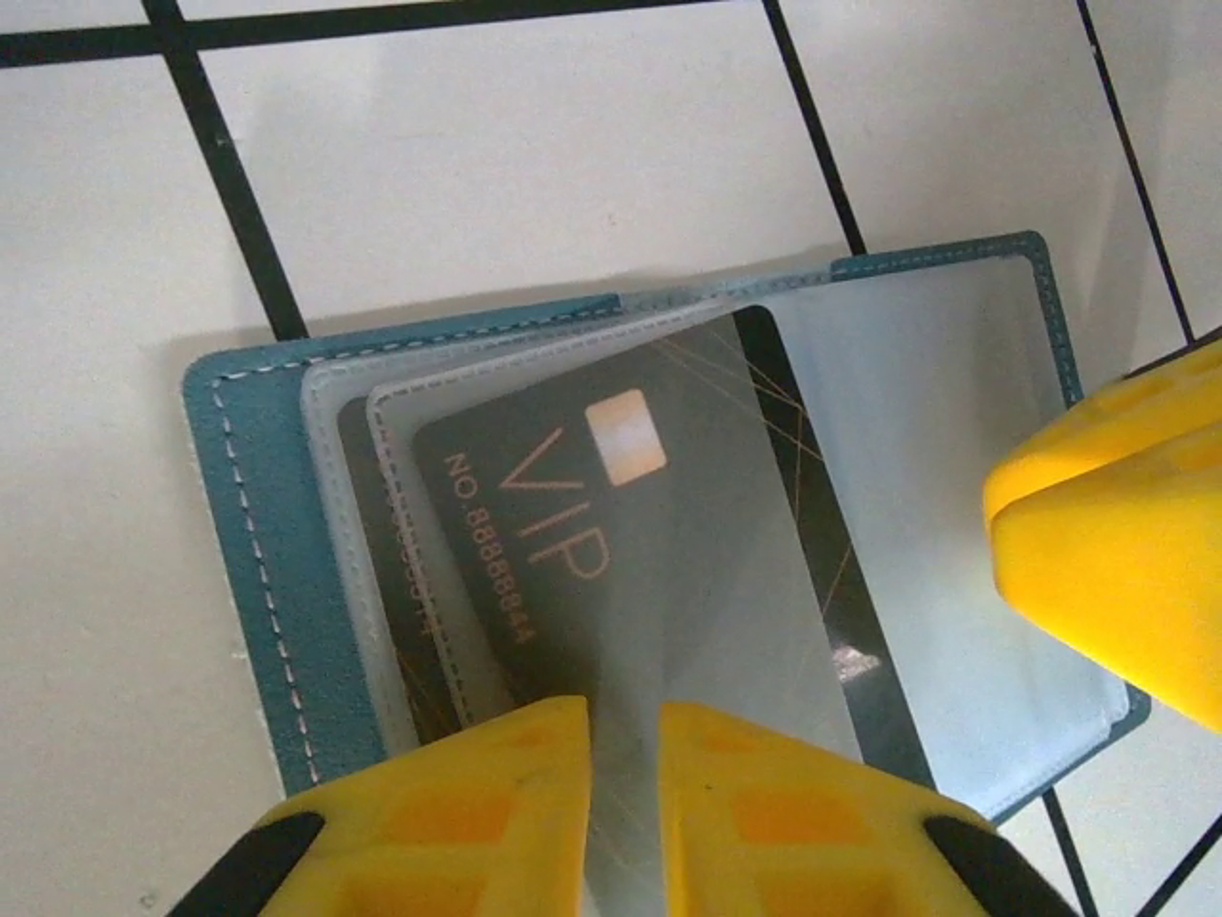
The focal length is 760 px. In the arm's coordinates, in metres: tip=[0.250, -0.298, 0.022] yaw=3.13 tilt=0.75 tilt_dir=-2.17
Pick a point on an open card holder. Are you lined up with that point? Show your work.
Open card holder: pixel (239, 537)
Where the gripper would land if lowered straight down: (603, 731)
Offset right in the image ≈ -0.044 m
Offset up in the image ≈ 0.024 m
Image right, in the arm's axes = (cos(yaw), sin(yaw)) = (cos(3.13), sin(3.13)) = (-1.000, 0.012)
Image up, in the arm's axes = (-sin(yaw), cos(yaw)) = (-0.012, -1.000)
Move = offset right * image right + offset up * image up = -0.044 * (-1.000, 0.012) + 0.024 * (-0.012, -1.000) = (0.044, -0.025) m
New position = tip + move = (0.250, -0.298) + (0.044, -0.025) = (0.294, -0.323) m
Distance to move = sqrt(0.044^2 + (-0.025)^2) = 0.051 m
Lined up (within 0.02 m)? 0.051 >= 0.02, so no
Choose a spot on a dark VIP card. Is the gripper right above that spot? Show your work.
Dark VIP card: pixel (575, 545)
Where the gripper would land if lowered straight down: (603, 731)
Offset right in the image ≈ -0.005 m
Offset up in the image ≈ 0.024 m
Image right, in the arm's axes = (cos(yaw), sin(yaw)) = (cos(3.13), sin(3.13)) = (-1.000, 0.012)
Image up, in the arm's axes = (-sin(yaw), cos(yaw)) = (-0.012, -1.000)
Move = offset right * image right + offset up * image up = -0.005 * (-1.000, 0.012) + 0.024 * (-0.012, -1.000) = (0.005, -0.024) m
New position = tip + move = (0.250, -0.298) + (0.005, -0.024) = (0.255, -0.322) m
Distance to move = sqrt(0.005^2 + (-0.024)^2) = 0.025 m
Lined up (within 0.02 m)? 0.025 >= 0.02, so no
